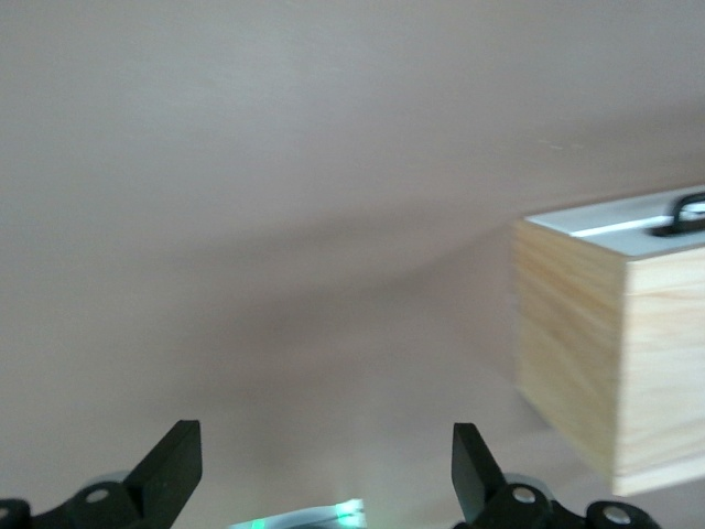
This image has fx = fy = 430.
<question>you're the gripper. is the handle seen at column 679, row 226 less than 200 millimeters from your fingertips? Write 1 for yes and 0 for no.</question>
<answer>0</answer>
